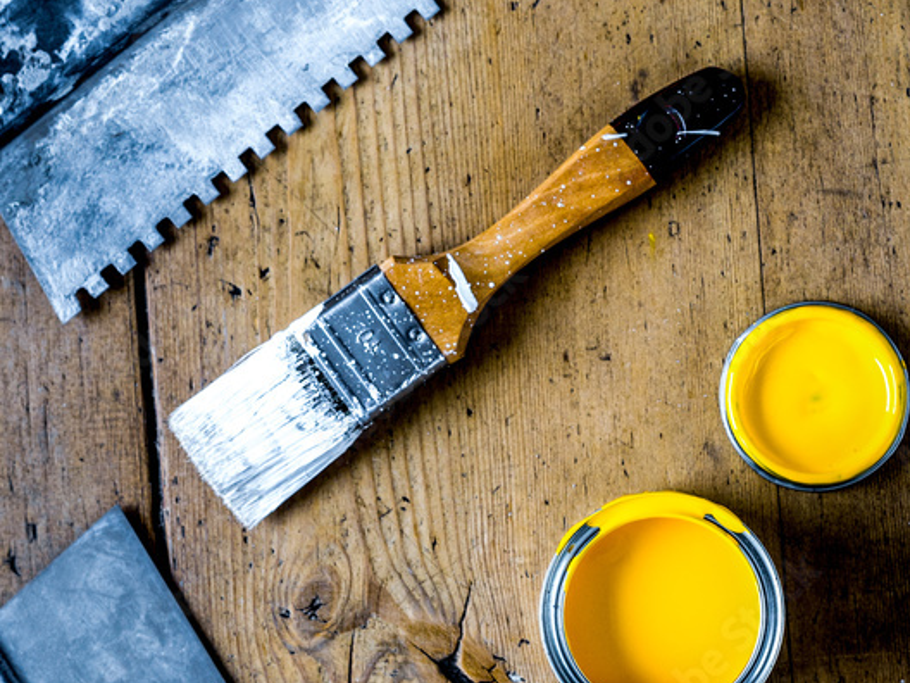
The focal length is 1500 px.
Tell me how far into the scene the wooden brush handle at (569, 202) sits, measured from the camera. Answer: Roughly 19.6 inches from the viewpoint.
The brush with white paint at (423, 311) from the wooden brush handle at (569, 202), distance? Answer: 2.4 inches
More than 10 inches between the camera and the brush with white paint at (423, 311)? Answer: yes
